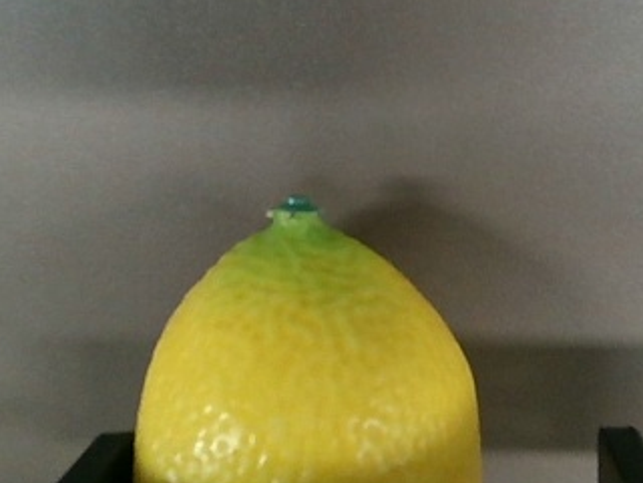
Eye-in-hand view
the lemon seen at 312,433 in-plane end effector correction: Left 0.006 m and up 0.024 m.
